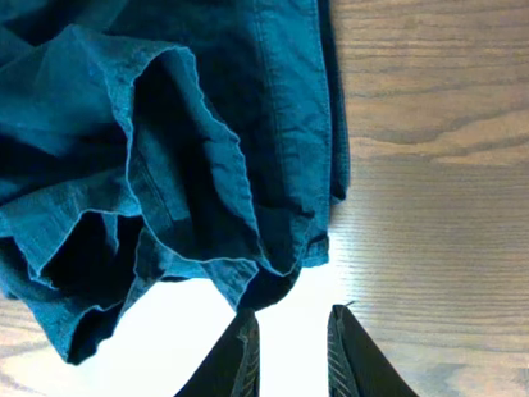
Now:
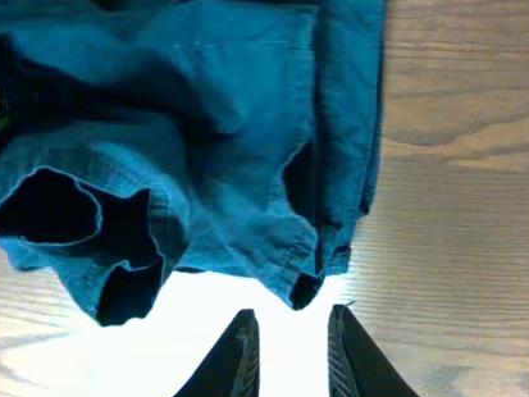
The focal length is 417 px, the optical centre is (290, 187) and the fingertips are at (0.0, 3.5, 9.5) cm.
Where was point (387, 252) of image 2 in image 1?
[376, 252]
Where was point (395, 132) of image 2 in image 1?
[378, 132]
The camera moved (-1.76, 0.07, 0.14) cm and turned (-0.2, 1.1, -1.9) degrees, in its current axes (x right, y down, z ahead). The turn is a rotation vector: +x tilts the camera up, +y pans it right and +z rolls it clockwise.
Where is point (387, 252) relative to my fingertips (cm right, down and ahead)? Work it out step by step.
Match in image 1: (376, 252)
Lens distortion: small
Corrected for the turn = (376, 252) rotated by (0.2, -1.1, 1.9) degrees = (365, 253)
Disparity in x = 365 - 387 = -22 px
Pixels from centre = 365 - 290 = 75 px
Depth = (focal length * move right - pixels from centre * move ahead) / disparity = (417 * (-1.76) - 75 * 0.14) / (-22) = (-733.92 - 10.5) / (-22) = -744.42 / (-22) = 33.8 cm
Right of the camera = (x - centre x) * depth / focal length = (387 - 290) * 33.8 / 417 = 7.9 cm
Down from the camera = (y - centre y) * depth / focal length = (252 - 187) * 33.8 / 417 = 5.3 cm
Offset = (right, down, depth) - fingertips = (7.9, 5.3, 33.8) - (0.0, 3.5, 9.5) = (7.9, 1.8, 24.3) cm
Would the fingertips close on that exact spot? no
